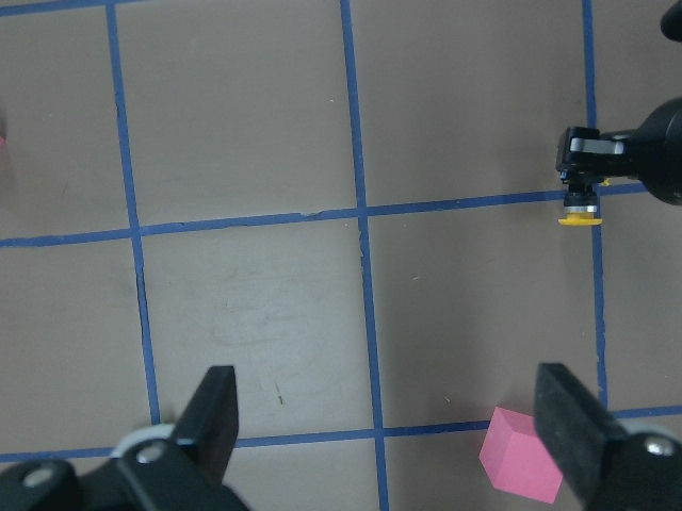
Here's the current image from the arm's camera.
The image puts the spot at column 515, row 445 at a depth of 0.47 m.
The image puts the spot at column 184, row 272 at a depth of 0.52 m.
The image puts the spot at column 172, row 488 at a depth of 0.09 m.
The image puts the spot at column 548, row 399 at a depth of 0.13 m.
